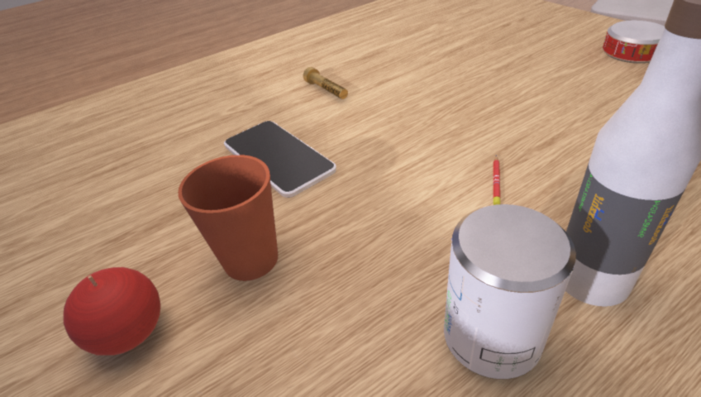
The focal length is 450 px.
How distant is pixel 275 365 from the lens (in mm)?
350

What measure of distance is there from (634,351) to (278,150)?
16.27 inches

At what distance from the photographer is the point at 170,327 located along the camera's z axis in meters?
0.38

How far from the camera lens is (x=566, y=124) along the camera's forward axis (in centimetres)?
56.2

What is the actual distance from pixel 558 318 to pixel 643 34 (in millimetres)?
522

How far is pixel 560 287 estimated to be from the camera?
26.2 cm

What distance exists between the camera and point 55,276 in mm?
440

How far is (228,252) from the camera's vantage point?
383 millimetres

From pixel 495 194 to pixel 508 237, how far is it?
19.3cm

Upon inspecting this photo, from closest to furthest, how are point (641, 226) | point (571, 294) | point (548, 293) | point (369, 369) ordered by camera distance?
1. point (548, 293)
2. point (641, 226)
3. point (369, 369)
4. point (571, 294)

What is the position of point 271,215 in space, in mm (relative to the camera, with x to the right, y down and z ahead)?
(-69, 15, 390)

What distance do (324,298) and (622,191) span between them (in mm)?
242

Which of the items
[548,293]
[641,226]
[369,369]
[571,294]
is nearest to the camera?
[548,293]

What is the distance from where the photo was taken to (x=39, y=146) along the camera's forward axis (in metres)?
0.63

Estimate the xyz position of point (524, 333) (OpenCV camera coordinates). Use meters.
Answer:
(0.110, 0.085, 0.283)

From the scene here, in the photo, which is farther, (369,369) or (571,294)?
(571,294)

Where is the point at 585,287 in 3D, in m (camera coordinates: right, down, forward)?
(0.188, 0.071, 0.358)

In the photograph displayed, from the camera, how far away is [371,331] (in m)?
0.36

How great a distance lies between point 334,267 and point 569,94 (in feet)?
1.39

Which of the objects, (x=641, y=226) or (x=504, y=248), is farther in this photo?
(x=641, y=226)

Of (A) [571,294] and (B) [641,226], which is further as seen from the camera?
(A) [571,294]

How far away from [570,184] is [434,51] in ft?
1.23

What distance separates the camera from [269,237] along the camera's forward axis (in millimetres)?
396
